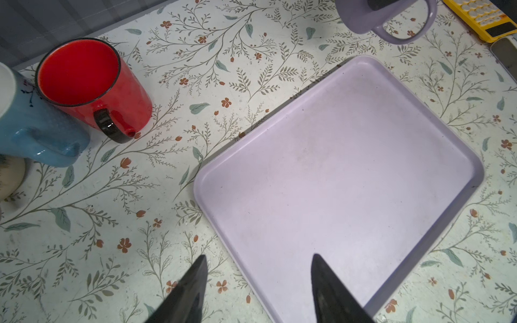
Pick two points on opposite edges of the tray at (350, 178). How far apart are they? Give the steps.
True size ≈ 38.4 cm
Edges: (242, 274), (446, 125)
Size in pixels = √((446 − 242)² + (274 − 125)²) = 253 px
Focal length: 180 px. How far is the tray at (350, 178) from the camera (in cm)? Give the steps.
Depth = focal length × true size / size in pixels = 180 × 38.4 / 253 = 27.3 cm
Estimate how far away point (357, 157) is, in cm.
28.3
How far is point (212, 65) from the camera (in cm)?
32.0
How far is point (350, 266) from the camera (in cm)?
24.0
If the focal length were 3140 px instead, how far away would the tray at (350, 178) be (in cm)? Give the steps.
Depth = focal length × true size / size in pixels = 3140 × 38.4 / 253 = 476.6 cm
